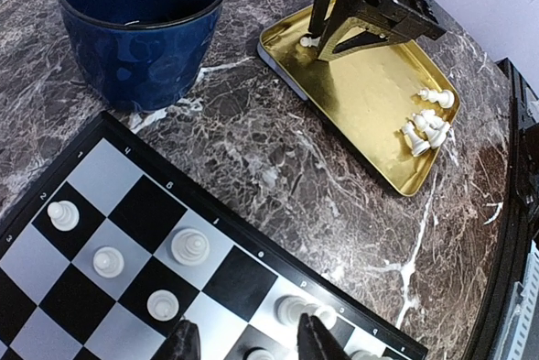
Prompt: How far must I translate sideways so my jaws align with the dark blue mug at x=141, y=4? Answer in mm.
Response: 74 mm to the left

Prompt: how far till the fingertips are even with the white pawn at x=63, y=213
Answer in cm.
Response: 5.5 cm

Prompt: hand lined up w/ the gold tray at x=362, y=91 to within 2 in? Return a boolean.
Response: false

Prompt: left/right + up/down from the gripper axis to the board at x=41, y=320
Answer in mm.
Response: 107 mm to the left and 38 mm down

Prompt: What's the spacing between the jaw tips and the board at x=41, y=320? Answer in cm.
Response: 11.6 cm

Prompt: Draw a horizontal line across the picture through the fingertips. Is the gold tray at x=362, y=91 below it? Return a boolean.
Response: false

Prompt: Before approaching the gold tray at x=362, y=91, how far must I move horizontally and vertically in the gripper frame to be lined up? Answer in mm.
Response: 101 mm to the right and 42 mm up

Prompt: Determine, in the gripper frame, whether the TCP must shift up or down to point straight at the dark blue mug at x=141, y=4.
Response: up

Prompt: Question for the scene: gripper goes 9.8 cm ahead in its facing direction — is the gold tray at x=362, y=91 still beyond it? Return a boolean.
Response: true

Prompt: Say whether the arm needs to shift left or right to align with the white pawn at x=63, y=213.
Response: left

